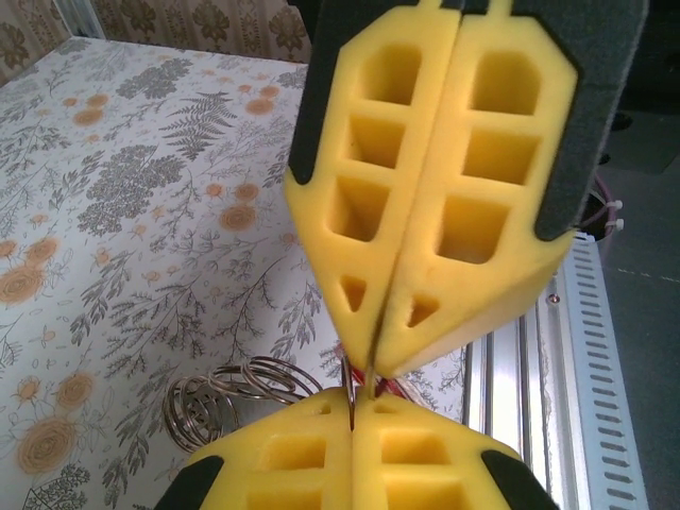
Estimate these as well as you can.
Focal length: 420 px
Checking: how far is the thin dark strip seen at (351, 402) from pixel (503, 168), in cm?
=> 5.2 cm
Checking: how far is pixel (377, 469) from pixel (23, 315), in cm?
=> 44.2 cm
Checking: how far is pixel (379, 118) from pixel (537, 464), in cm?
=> 32.8 cm
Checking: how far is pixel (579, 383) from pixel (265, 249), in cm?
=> 31.6 cm
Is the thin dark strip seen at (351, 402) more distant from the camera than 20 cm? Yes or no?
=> No
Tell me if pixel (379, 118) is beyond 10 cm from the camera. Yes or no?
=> No
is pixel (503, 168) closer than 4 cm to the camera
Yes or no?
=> No
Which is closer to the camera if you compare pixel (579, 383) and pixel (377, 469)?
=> Pixel (377, 469)
